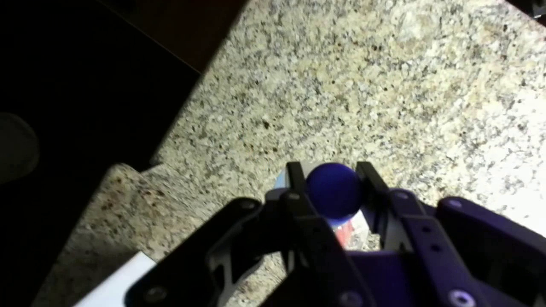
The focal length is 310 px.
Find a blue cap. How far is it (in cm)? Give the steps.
Position in the image: (332, 180)
Edges: (313, 169), (356, 212)
Span in the image = √((356 − 313)² + (212 − 169)²) = 61 px
Real span ≈ 2.9 cm
Distance = focal length × real span ÷ span in the image = 310 × 2.9 ÷ 61 = 14.7 cm
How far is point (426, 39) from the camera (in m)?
0.426
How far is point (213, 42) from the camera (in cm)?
132.8
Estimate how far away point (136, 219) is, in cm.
42.7
